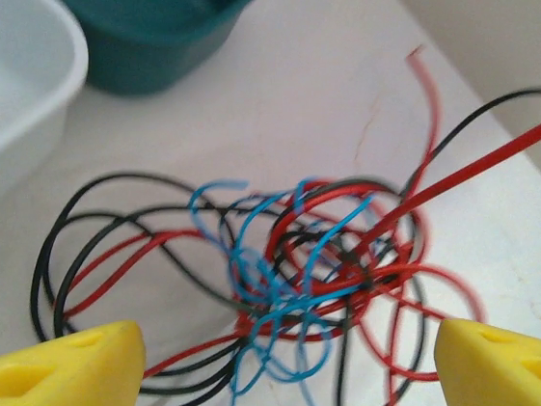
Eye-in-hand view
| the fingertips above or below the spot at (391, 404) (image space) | above |
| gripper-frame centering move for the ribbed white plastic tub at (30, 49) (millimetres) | left 137, up 57 |
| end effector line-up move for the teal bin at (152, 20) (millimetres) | left 104, up 69 |
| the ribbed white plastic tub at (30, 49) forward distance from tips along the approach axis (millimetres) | 144 |
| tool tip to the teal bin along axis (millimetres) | 251 |
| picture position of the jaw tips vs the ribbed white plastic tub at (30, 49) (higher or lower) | lower |
